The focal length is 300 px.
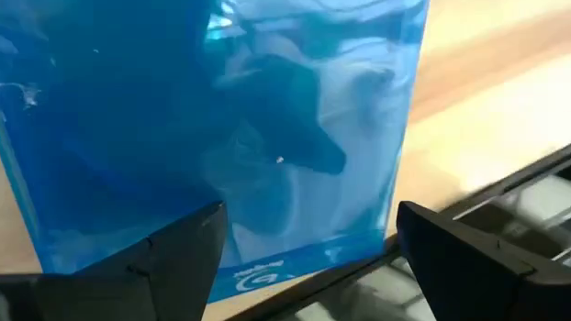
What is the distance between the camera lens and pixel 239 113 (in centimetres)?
9.7

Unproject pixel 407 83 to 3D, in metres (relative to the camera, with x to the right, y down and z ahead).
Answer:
(0.048, -0.030, 0.116)

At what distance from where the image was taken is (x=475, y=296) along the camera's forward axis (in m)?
0.068

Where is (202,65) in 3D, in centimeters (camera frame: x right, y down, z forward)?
(-2.4, -2.8, 8.7)

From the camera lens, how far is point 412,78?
0.117 meters

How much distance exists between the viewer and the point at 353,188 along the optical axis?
12.6 cm

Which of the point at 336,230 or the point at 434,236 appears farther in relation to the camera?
the point at 336,230

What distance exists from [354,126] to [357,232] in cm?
5.2

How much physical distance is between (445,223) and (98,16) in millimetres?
108

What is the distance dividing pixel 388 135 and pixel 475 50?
0.195 ft

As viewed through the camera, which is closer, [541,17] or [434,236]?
[434,236]

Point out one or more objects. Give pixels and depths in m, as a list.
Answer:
- case (264, 132): 0.102 m

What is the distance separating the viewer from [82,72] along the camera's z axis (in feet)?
0.255

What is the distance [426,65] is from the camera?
126mm

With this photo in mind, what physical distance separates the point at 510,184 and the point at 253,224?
0.535ft

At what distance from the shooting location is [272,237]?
12.1cm

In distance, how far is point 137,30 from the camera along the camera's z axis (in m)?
0.078

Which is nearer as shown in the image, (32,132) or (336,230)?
(32,132)
